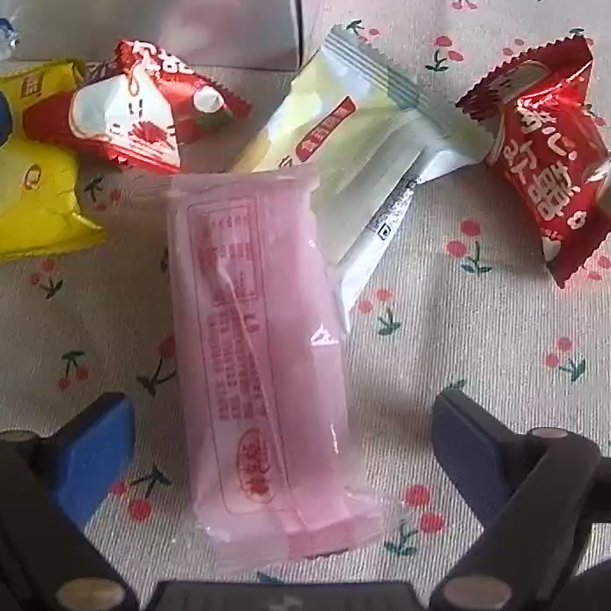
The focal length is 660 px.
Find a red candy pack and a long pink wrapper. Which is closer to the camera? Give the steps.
Red candy pack: at (549, 151), depth ≈ 16.8 cm
Long pink wrapper: at (276, 489), depth ≈ 12.3 cm
Depths: 12.3 < 16.8
Closer to the camera: long pink wrapper
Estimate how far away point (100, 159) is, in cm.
21.4
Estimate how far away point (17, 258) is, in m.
0.198
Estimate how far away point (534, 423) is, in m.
0.161
